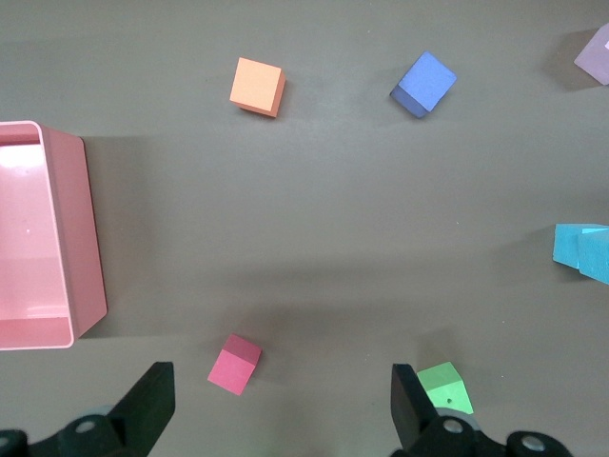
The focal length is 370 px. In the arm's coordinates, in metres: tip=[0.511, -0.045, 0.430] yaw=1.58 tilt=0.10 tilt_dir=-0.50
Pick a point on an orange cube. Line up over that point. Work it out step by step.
Orange cube: at (259, 83)
Where the gripper would land: (314, 224)
Error right in the picture ≈ -0.069 m
Error up in the picture ≈ 0.204 m
Picture right, in the arm's axes = (cos(yaw), sin(yaw)) = (cos(1.58), sin(1.58)) = (-0.009, 1.000)
Picture up, in the arm's axes = (-sin(yaw), cos(yaw)) = (-1.000, -0.009)
Move = error right × picture right + error up × picture up = -0.069 × (-0.009, 1.000) + 0.204 × (-1.000, -0.009) = (-0.203, -0.071) m
New position = tip + move = (0.511, -0.045) + (-0.203, -0.071) = (0.308, -0.116) m
Length of the move = √((-0.203)² + (-0.071)²) = 0.215 m
Already lined up (within 0.02 m)? 0.215 ≥ 0.02, so no
